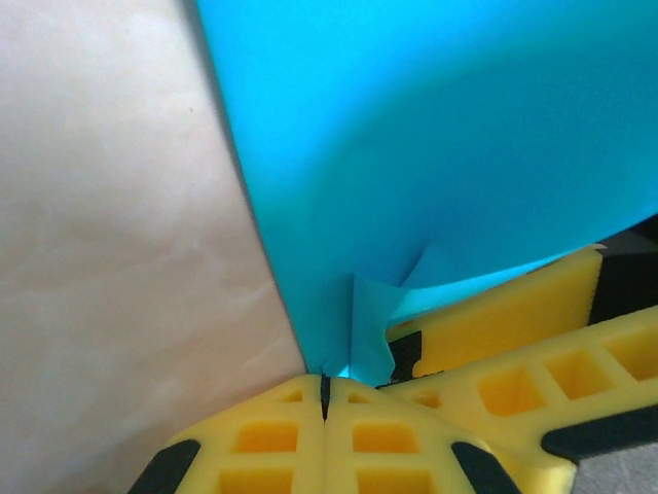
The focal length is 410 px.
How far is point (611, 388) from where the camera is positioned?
64 mm

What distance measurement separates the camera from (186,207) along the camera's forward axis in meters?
0.065

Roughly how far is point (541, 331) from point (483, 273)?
0.070 feet

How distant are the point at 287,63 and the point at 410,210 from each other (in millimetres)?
43

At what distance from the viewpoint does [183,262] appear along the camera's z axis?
6.7 cm

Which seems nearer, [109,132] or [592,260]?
[109,132]

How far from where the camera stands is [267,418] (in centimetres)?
7.1

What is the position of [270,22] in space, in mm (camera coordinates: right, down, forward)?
(-8, -36, 63)

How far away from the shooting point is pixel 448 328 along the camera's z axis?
0.096 meters

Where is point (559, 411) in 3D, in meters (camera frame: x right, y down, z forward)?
(0.038, 0.026, 0.064)

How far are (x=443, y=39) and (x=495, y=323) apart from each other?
0.211ft

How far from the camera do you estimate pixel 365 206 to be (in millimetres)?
87

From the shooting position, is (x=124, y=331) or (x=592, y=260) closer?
(x=124, y=331)

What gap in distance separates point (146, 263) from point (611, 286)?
0.329 feet

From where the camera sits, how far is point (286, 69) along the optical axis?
67mm

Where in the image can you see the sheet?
(442,154)

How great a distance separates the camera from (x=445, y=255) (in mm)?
98
